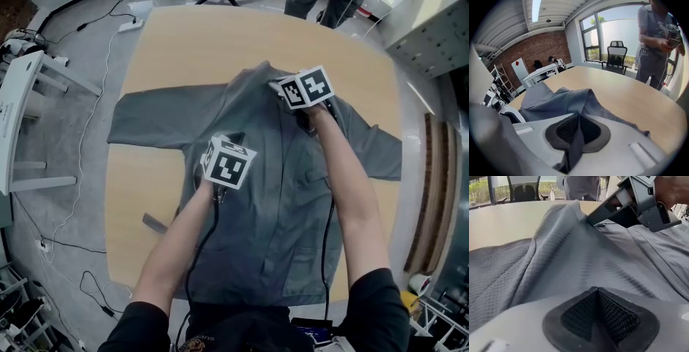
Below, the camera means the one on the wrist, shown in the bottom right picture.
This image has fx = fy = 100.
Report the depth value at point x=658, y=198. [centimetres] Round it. 10 cm
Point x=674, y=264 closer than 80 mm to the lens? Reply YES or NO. NO
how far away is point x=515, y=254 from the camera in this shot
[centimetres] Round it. 14 cm
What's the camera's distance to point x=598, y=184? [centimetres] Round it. 76 cm
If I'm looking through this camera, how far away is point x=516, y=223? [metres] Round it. 0.23 m
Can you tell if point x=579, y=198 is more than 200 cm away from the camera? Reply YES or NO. NO
